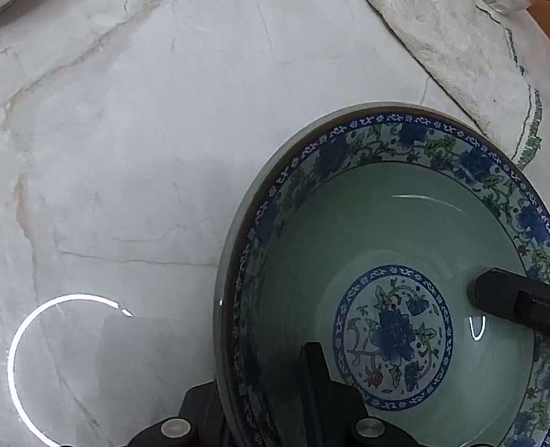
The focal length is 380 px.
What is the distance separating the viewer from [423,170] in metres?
0.138

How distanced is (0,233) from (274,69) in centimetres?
14.4

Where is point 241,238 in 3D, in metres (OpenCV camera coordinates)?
(-0.008, 0.004, 0.090)

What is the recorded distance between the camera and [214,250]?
0.461 feet

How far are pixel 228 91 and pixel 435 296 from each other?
0.421ft

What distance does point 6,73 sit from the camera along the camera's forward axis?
0.137m

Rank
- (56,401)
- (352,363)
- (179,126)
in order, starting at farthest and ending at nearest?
(179,126) > (352,363) > (56,401)

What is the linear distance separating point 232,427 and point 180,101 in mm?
132

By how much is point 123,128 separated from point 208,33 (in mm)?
71

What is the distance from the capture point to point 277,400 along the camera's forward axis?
104 mm

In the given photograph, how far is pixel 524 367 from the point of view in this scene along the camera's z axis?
0.424 ft

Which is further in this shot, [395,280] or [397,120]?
[395,280]

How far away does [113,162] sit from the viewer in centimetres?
13.9

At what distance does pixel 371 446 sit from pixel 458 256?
10.6cm

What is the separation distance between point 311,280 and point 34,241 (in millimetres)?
104

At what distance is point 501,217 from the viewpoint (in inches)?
5.54

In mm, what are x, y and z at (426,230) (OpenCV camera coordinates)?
(62, 2, 147)

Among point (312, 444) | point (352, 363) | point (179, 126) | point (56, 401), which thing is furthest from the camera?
point (179, 126)

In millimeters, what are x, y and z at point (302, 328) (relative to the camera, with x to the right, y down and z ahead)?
(10, 36, 128)

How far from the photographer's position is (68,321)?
4.57 inches

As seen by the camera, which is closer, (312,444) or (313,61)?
(312,444)

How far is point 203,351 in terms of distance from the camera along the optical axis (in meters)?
0.127
